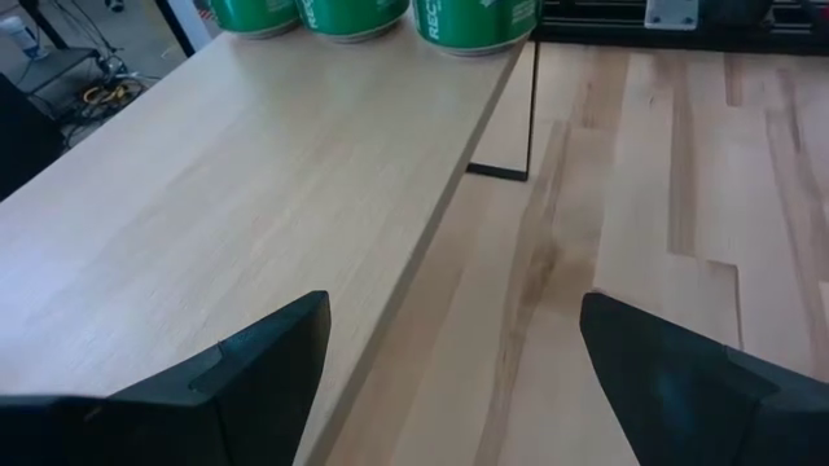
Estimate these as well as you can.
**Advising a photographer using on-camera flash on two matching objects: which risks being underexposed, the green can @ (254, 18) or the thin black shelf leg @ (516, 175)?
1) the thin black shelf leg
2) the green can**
1

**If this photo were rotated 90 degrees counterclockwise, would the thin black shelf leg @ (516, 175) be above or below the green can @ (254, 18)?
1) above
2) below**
1

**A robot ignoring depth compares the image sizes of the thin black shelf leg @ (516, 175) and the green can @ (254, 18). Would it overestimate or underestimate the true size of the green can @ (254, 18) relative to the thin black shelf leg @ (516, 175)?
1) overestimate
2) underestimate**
1

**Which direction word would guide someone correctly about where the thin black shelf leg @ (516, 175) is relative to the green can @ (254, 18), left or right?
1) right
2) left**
1

